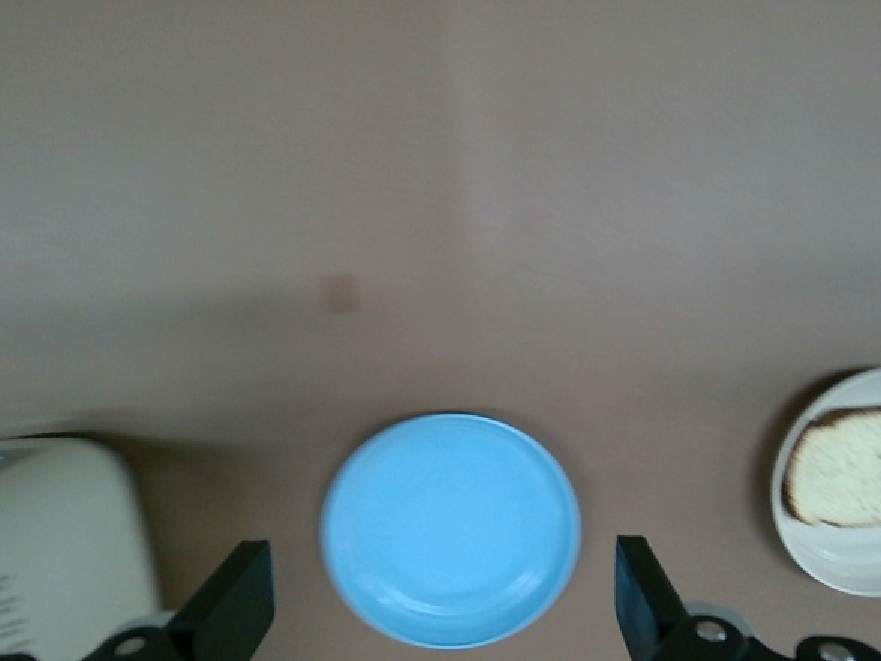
fingertips to the plate seen at (451, 519) along approach axis - 11.8 inches
